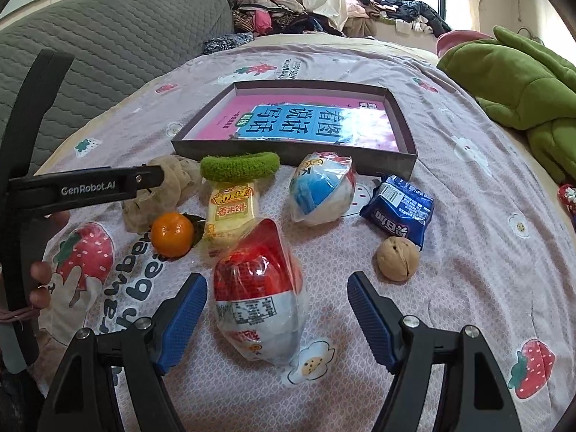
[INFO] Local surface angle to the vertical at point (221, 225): 81 degrees
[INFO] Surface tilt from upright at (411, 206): 88 degrees
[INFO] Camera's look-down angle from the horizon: 49 degrees
